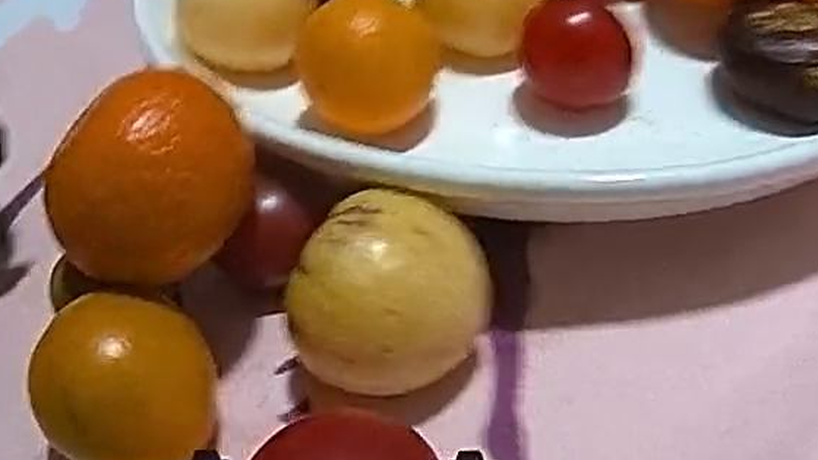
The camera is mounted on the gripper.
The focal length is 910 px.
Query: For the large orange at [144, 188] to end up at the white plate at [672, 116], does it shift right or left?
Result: right
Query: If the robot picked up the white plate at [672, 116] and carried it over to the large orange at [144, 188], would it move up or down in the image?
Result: down
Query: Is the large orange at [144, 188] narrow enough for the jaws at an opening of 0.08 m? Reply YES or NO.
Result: YES
